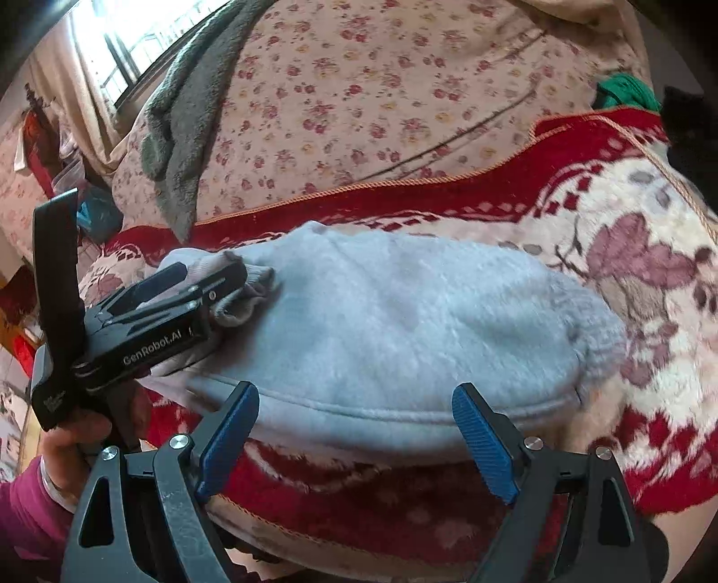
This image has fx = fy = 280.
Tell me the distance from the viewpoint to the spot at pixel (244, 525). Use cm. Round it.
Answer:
18 cm
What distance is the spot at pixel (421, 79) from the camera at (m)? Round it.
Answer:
0.37 m
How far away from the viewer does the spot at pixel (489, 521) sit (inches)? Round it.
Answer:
5 in
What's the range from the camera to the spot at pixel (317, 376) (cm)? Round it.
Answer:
18 cm
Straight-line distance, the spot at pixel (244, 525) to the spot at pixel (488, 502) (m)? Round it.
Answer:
0.21 m
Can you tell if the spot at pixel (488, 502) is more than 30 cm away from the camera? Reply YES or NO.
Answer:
NO
